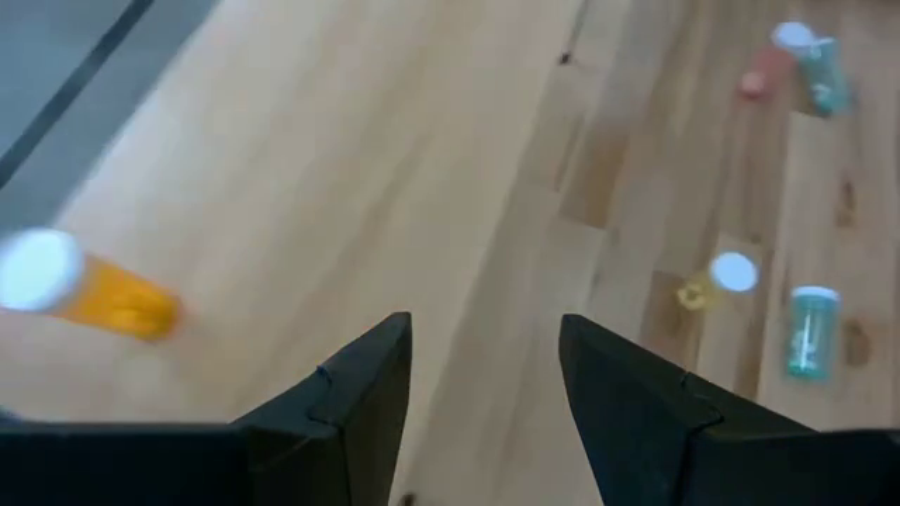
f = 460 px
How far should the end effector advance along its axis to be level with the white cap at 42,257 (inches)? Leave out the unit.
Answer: 1.3
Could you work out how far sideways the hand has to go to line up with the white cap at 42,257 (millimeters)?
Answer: left 137
